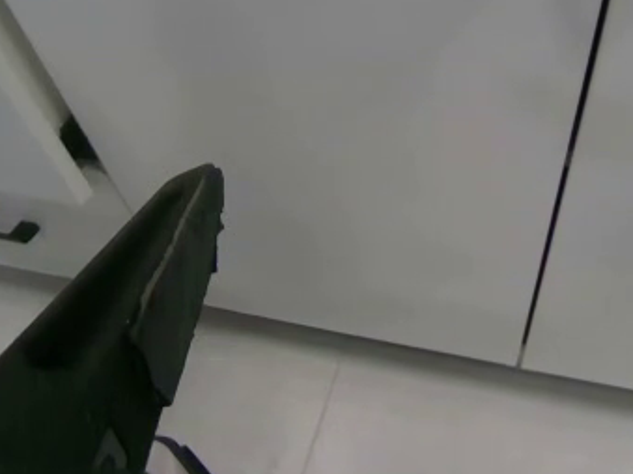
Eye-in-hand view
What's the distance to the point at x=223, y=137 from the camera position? approximately 49.0 centimeters
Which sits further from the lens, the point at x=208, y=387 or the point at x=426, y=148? the point at x=208, y=387
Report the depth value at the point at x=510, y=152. approximately 41.3 centimeters
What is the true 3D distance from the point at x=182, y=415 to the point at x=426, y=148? approximately 49.8 centimeters
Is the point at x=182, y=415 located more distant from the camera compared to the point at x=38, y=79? yes
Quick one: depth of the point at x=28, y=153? approximately 58.8 centimeters
